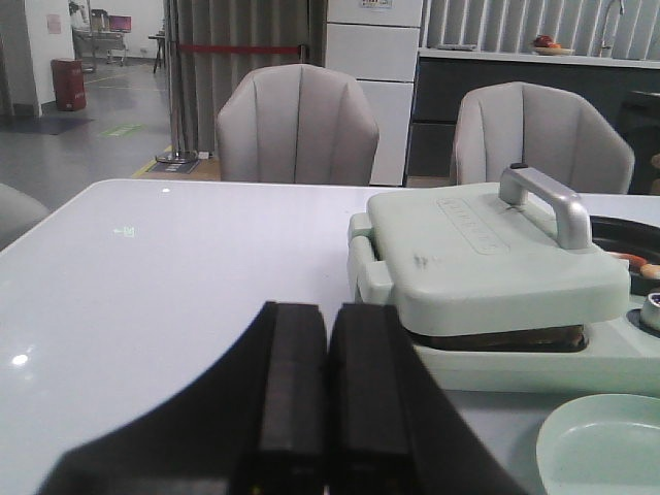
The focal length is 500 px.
camera to pixel (343, 83) distance pls
Use cm.

About 160 centimetres

How far into the scene is pixel (274, 388), counting from the camera (cm)?

About 8 centimetres

What depth would a depth sensor at the camera report for pixel (458, 385) (cm)?

About 37 centimetres

Pixel (315, 88) is how far from the camera (cm)?

About 161 centimetres

